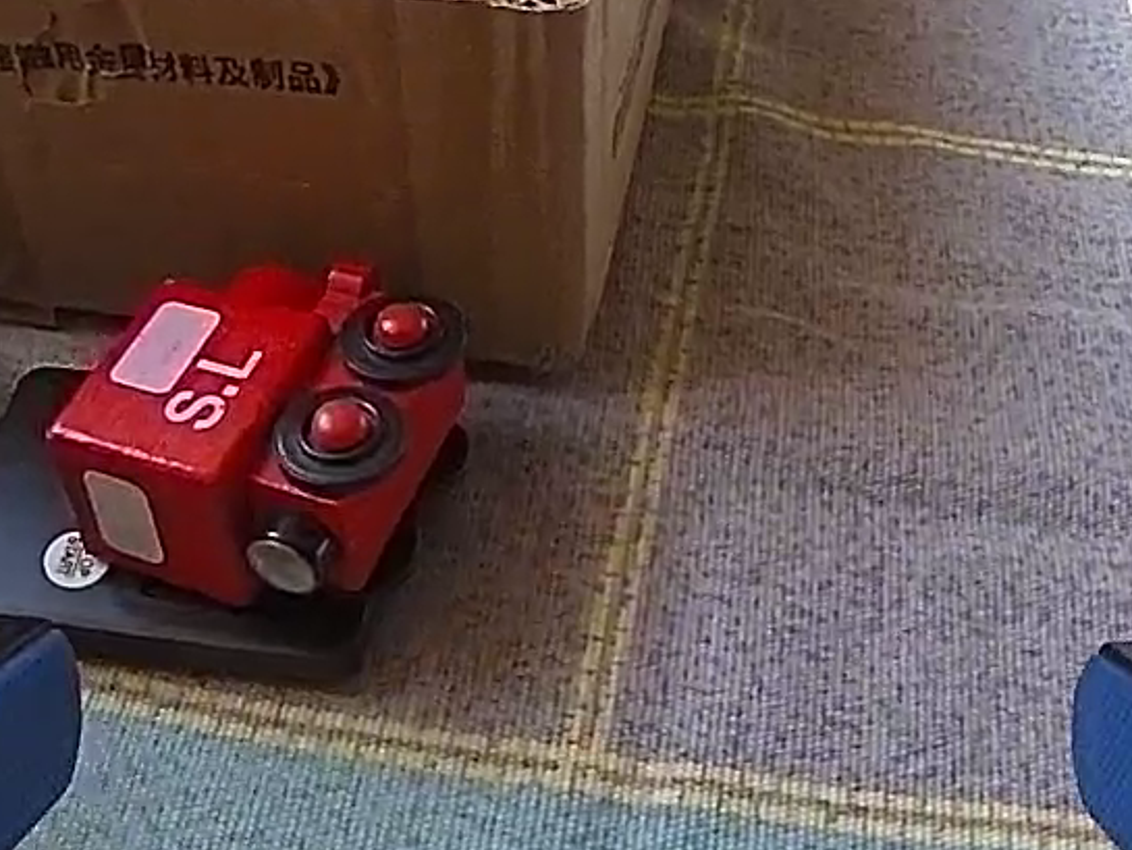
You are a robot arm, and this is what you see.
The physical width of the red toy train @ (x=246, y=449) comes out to 0.049 m.
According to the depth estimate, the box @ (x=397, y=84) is 0.222 m from the camera.
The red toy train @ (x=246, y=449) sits 0.207 m from the camera.
